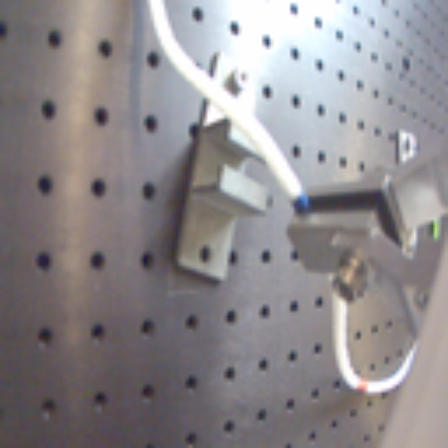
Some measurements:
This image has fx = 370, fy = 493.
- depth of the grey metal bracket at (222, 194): 16.6 cm
